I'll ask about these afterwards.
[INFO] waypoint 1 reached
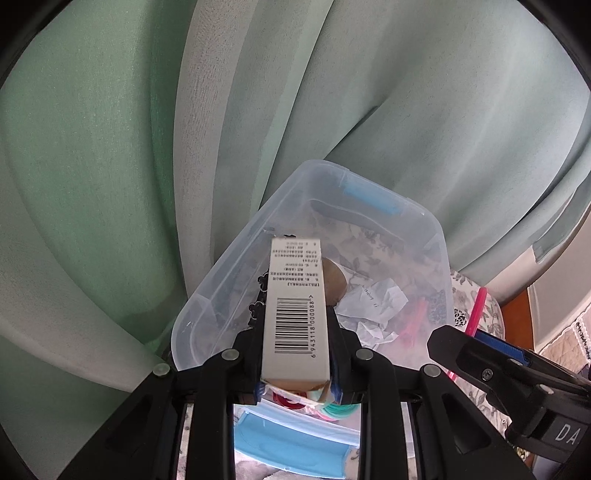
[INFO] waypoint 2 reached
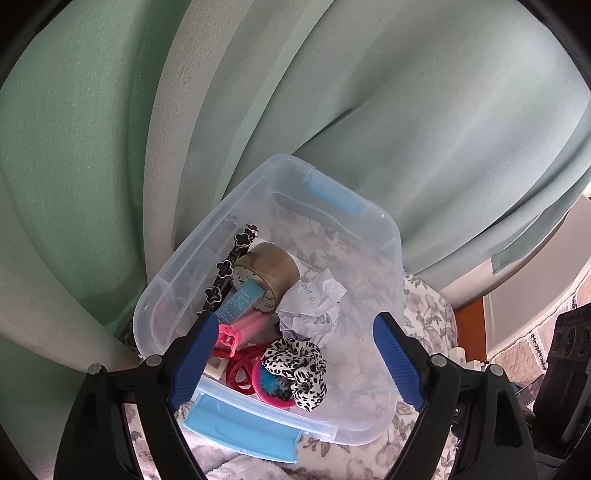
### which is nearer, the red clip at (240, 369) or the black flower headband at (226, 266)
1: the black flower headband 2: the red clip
1

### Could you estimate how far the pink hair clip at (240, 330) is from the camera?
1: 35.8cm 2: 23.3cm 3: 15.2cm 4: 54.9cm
2

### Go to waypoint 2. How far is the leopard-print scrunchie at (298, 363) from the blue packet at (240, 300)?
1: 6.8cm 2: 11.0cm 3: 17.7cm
2

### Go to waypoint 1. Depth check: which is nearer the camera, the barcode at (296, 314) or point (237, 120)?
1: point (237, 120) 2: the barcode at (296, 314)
2

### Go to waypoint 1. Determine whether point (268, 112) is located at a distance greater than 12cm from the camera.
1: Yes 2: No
1

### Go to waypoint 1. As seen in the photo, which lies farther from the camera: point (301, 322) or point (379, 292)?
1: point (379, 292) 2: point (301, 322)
1

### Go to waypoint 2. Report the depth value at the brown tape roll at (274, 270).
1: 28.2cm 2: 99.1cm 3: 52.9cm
1

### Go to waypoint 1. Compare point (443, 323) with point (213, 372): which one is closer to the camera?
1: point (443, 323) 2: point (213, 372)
2

